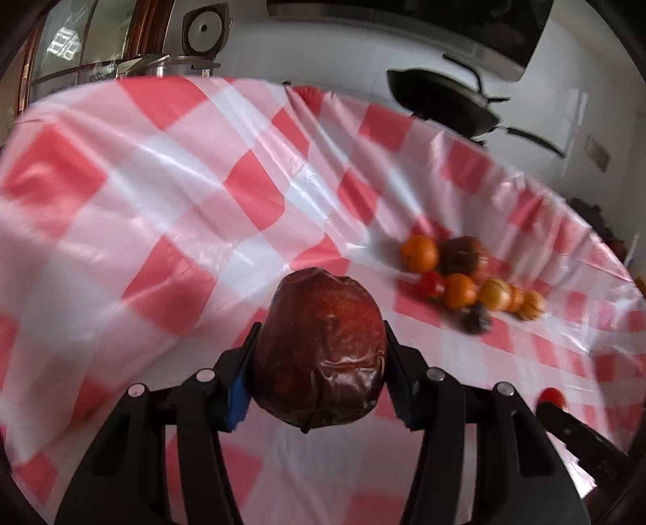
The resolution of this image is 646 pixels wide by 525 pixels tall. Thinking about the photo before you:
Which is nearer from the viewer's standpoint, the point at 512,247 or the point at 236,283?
the point at 236,283

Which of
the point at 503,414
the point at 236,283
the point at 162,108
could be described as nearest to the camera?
the point at 503,414

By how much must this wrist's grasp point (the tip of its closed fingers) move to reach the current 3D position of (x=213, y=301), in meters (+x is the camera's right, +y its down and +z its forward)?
(-0.084, -0.008, 0.047)

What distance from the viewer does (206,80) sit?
5.73 inches

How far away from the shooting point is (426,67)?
0.596 meters

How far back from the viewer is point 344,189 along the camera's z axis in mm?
287

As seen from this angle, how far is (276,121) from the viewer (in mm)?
222

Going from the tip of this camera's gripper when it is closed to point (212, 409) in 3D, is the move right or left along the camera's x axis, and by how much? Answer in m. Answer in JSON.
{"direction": "left", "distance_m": 0.034}

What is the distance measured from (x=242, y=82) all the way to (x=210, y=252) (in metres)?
0.170

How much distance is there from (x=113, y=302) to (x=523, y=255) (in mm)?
447

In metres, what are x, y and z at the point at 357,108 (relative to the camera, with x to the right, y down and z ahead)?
(0.043, -0.192, 0.258)

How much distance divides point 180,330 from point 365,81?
0.910m

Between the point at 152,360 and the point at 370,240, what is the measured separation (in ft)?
0.866

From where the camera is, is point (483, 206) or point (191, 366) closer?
point (191, 366)

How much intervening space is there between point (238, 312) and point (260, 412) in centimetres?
8.4

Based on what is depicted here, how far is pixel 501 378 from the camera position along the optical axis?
186 millimetres

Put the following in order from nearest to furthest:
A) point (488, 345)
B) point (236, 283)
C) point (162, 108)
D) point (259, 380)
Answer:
point (259, 380) < point (162, 108) < point (236, 283) < point (488, 345)

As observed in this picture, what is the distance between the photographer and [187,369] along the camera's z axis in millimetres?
142

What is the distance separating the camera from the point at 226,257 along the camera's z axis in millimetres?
183

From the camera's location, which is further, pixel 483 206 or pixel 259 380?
pixel 483 206

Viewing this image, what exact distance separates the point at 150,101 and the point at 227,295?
158 mm

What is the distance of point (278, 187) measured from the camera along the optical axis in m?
0.210

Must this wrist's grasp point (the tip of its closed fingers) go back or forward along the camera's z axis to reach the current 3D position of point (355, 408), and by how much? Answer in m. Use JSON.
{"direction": "back", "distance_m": 0.055}

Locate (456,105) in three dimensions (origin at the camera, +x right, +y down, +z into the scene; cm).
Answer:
(28.2, -33.9, 38.7)

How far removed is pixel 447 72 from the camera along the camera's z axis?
0.584m

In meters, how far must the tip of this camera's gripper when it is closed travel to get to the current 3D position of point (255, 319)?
0.081

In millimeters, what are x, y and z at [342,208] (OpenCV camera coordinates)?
(23, -67, 281)
